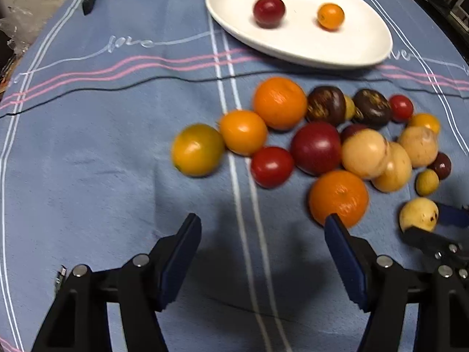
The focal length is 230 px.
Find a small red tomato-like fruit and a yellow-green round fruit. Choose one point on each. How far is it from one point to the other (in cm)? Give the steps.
Small red tomato-like fruit: at (272, 167), depth ≈ 15.8 cm
Yellow-green round fruit: at (197, 149), depth ≈ 14.8 cm
Gap in the image plane ≈ 5.3 cm
Depth gap = 15.8 - 14.8 = 1.0 cm
Distance = sqrt(gap in the image plane^2 + depth gap^2) = sqrt(5.3^2 + 1.0^2) = 5.4 cm
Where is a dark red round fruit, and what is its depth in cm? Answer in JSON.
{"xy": [316, 147], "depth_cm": 15.8}
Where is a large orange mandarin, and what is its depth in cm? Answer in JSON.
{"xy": [280, 103], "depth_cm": 16.8}
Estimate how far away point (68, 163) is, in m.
0.154
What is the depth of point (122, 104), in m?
0.186
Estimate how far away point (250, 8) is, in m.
0.256
